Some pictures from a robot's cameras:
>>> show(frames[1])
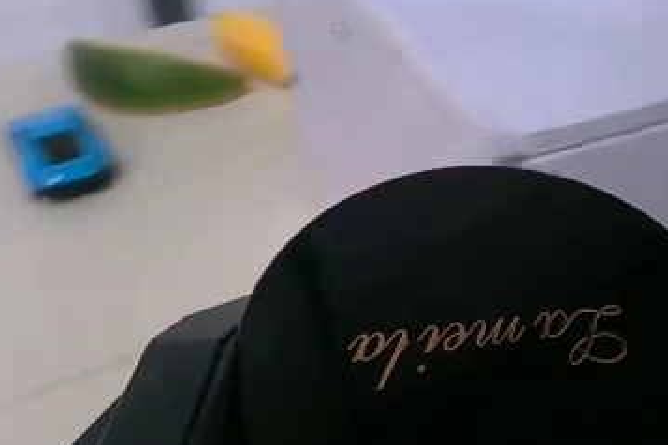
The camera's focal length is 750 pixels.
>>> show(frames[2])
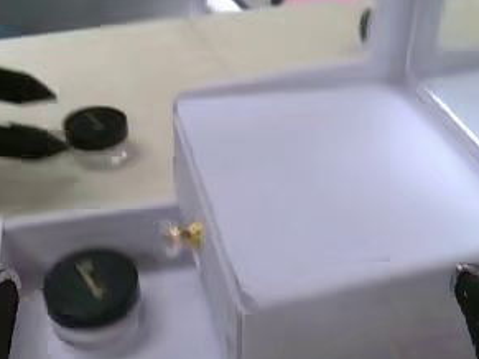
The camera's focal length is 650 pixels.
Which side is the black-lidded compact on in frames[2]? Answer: Left
